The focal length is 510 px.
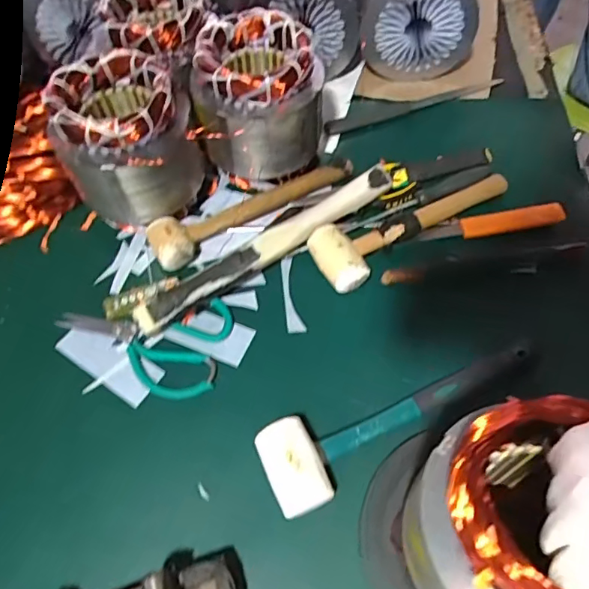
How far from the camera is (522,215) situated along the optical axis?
1.944 feet

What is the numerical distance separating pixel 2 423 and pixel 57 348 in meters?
0.089

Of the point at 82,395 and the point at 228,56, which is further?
the point at 228,56

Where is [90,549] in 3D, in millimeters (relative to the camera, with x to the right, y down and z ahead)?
(-180, 225, 448)

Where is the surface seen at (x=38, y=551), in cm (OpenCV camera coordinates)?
(-22.6, 22.7, 44.9)

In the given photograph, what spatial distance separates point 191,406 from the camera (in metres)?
0.507

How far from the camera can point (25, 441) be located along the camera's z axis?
49.7 cm

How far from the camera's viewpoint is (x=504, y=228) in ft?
1.936

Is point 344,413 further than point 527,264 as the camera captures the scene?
No

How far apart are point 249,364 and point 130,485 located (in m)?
0.160

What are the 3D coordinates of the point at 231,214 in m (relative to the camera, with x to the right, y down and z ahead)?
(-0.074, -0.095, 0.605)

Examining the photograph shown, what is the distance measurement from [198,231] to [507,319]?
1.164 feet

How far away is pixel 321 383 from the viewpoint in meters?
0.524

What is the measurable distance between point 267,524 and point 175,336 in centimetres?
21.2

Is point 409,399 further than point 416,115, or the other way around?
point 416,115

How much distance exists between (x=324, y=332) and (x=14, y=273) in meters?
0.373

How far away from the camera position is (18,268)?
0.606m

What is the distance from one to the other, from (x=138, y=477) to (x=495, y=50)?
2.532ft

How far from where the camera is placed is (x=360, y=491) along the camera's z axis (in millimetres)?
468

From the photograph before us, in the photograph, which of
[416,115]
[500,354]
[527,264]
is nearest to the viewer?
[500,354]

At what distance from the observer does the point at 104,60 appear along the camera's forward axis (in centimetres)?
54.2

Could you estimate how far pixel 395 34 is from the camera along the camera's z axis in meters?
0.706

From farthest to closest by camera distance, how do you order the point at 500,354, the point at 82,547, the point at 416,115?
the point at 416,115 > the point at 500,354 > the point at 82,547
